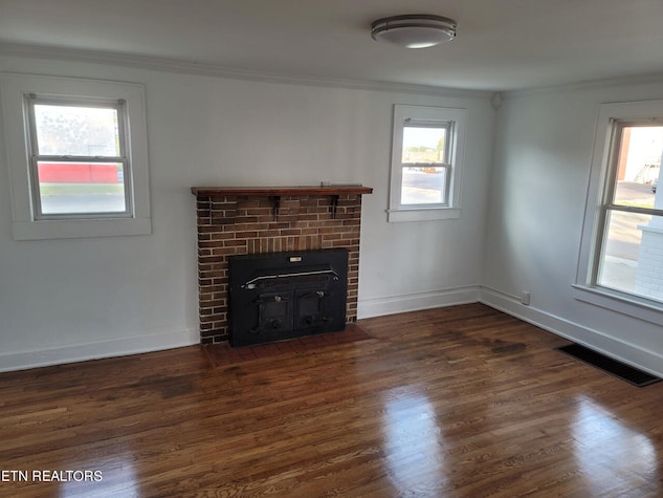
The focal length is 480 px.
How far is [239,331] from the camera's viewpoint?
4.08 metres

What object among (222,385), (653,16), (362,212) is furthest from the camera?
(362,212)

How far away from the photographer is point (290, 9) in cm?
217

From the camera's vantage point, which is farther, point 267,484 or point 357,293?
point 357,293

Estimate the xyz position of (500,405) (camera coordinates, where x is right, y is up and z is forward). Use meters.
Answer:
(1.16, -1.07, 3.27)

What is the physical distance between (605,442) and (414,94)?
11.0 ft

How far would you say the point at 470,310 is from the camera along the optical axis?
206 inches

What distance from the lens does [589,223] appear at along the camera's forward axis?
4.21 meters

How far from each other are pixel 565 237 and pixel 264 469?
3.43 m

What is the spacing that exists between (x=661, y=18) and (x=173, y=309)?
12.3 ft

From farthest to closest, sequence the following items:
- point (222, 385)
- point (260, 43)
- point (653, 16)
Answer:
point (222, 385) > point (260, 43) > point (653, 16)

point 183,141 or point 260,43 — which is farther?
point 183,141

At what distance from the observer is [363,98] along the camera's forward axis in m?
4.48

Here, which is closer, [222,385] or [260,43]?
[260,43]

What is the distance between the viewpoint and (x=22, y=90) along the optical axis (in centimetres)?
330

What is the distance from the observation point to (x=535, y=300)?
4825 millimetres

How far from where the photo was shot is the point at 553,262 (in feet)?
15.1

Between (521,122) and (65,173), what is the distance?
4.20 meters

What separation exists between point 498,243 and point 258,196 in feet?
9.14

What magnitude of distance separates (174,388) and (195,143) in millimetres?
1918

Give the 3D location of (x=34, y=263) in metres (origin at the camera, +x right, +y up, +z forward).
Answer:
(-2.21, -0.11, 3.55)

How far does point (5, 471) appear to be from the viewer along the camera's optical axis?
248 cm

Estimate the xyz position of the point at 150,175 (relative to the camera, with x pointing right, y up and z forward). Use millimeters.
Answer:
(-1436, 581, 3782)
